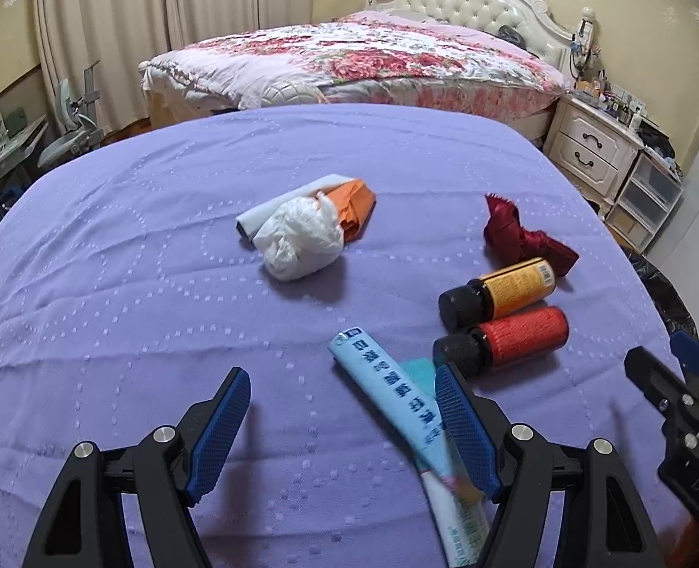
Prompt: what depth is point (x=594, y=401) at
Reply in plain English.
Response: Point (x=594, y=401) appears at a camera distance of 12 cm.

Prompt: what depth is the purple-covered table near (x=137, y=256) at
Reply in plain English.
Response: The purple-covered table near (x=137, y=256) appears at a camera distance of 17 cm.

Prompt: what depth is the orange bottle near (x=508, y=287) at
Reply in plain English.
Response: The orange bottle near (x=508, y=287) appears at a camera distance of 14 cm.

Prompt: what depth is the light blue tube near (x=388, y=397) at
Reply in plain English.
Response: The light blue tube near (x=388, y=397) appears at a camera distance of 11 cm.

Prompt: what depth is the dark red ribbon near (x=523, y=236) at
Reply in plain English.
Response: The dark red ribbon near (x=523, y=236) appears at a camera distance of 17 cm.

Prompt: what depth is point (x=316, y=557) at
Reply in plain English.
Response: Point (x=316, y=557) appears at a camera distance of 8 cm.

